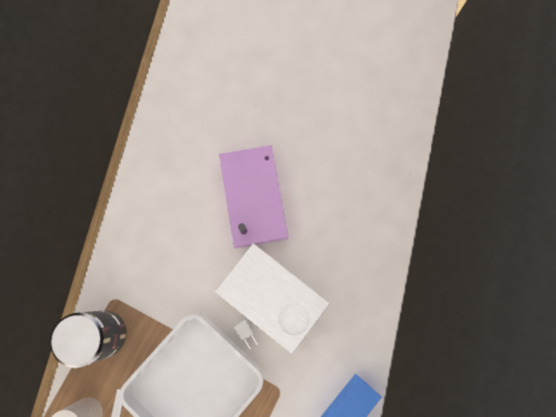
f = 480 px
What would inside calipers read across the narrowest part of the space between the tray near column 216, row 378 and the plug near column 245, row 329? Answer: 1.1 cm
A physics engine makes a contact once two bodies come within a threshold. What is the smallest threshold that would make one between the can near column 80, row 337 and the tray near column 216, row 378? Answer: 4.6 cm
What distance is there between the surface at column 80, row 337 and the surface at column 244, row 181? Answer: 33.5 cm
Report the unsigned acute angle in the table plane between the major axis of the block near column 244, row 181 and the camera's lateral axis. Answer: 80°
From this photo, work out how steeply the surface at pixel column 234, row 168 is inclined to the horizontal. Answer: 0°
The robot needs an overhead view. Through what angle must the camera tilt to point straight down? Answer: 10°
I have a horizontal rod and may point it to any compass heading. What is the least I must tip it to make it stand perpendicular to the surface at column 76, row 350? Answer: 90°
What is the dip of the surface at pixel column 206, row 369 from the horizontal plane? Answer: 0°
